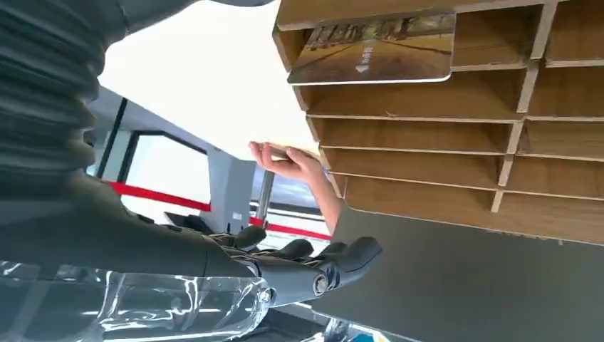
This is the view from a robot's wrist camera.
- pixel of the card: [377, 48]
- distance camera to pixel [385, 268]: 0.290 m
